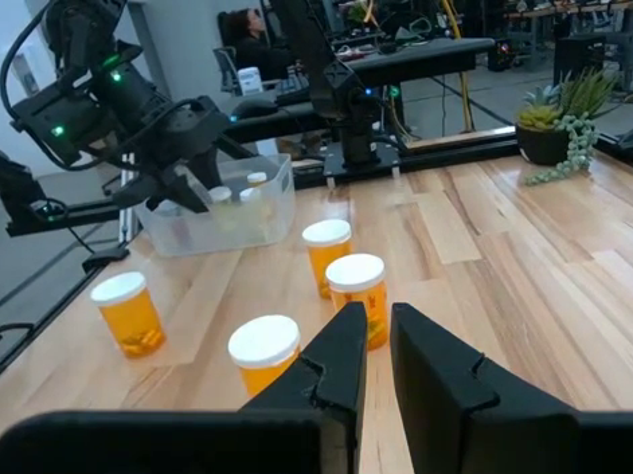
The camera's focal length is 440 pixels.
### If you want to line up with the round white cap near (x=124, y=286), is it a left or a right move? Reply in plain English.
Left, no doubt.

### how far in front of the tool tip is the round white cap near (x=124, y=286), along the approach
Report lengths in millimetres. Reply in plain English.
246 mm in the pointing direction.

